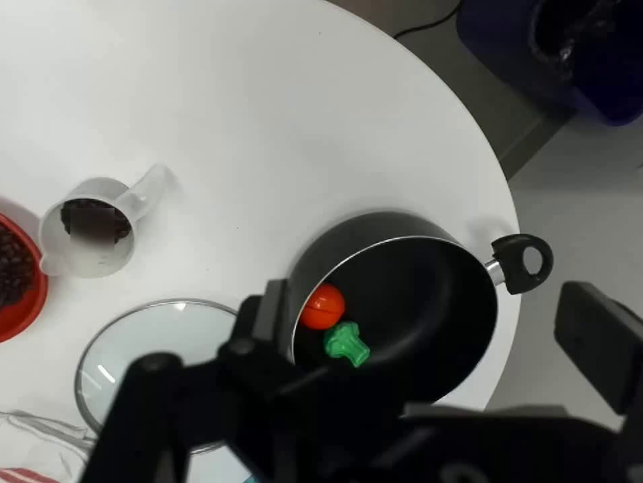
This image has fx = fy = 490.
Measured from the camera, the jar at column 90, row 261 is 0.498 meters away.
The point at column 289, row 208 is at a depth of 0.574 meters.
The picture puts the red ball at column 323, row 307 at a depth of 0.578 meters.
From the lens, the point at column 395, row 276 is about 0.647 meters away.
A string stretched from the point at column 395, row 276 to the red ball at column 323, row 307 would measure 0.122 meters.
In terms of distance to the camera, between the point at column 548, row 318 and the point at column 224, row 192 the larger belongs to the point at column 548, row 318.
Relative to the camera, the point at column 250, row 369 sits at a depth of 0.109 meters.
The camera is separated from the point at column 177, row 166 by 0.527 meters.
